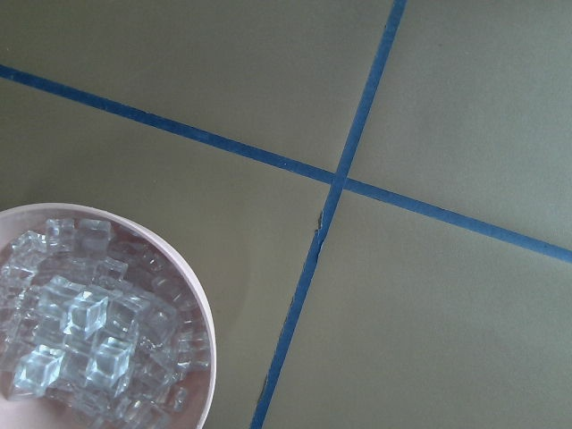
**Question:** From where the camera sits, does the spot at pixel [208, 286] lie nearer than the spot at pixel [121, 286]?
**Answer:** no

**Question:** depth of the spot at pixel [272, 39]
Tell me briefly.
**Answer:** 342 millimetres from the camera.

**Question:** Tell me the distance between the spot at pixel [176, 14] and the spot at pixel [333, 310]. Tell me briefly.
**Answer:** Somewhere around 282 millimetres.

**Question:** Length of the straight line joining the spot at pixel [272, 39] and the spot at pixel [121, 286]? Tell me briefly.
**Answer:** Somewhere around 230 millimetres.

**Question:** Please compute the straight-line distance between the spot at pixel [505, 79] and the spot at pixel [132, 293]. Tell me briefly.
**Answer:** It comes to 344 millimetres.

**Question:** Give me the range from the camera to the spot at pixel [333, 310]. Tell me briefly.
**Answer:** I'd estimate 357 millimetres.

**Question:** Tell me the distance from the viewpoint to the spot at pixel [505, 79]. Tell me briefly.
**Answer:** 342 millimetres.

